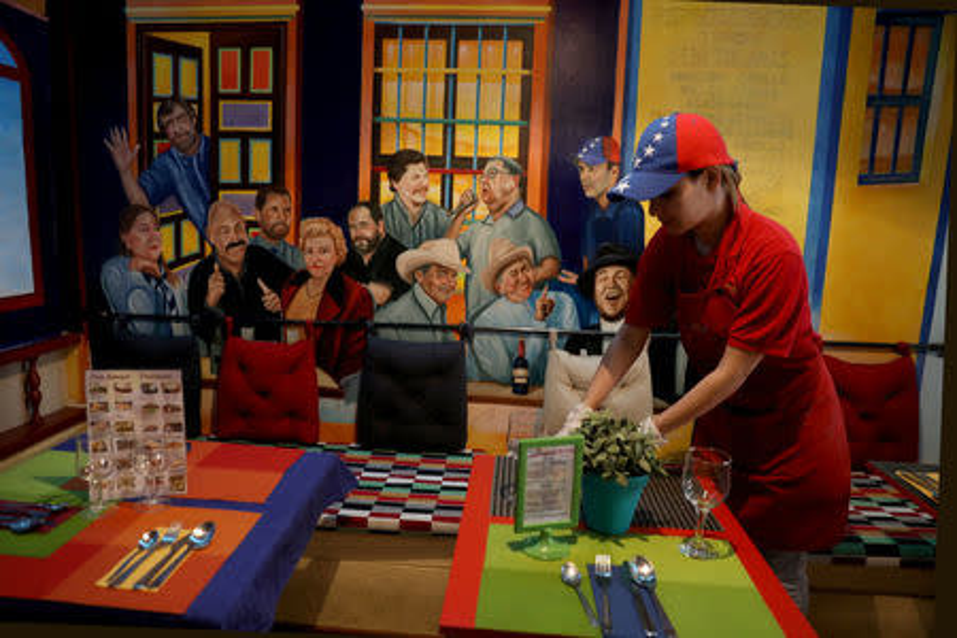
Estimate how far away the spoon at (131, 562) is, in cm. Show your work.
Edges: (159, 529), (107, 587)
True size parallel to the image plane ≈ 17.2 cm
Size in pixels = sqrt((159 - 107)^2 + (587 - 529)^2) = 78 px
Focal length ≈ 710 px
Depth = focal length * true size / size in pixels = 710 * 17.2 / 78 = 156.6 cm
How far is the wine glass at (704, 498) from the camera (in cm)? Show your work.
Edges: (706, 447), (703, 559)
True size parallel to the image plane ≈ 24.9 cm
Size in pixels = sqrt((706 - 703)^2 + (559 - 447)^2) = 112 px
Depth = focal length * true size / size in pixels = 710 * 24.9 / 112 = 157.8 cm
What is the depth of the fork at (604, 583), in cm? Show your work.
Edges: (603, 554), (603, 632)
True size parallel to the image plane ≈ 15.7 cm
Size in pixels = 632 - 554 = 78 px
Depth = focal length * true size / size in pixels = 710 * 15.7 / 78 = 142.9 cm
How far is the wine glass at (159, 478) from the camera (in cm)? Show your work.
Edges: (159, 447), (157, 503)
True size parallel to the image plane ≈ 14.7 cm
Size in pixels = sqrt((159 - 157)^2 + (503 - 447)^2) = 56 px
Depth = focal length * true size / size in pixels = 710 * 14.7 / 56 = 186.4 cm
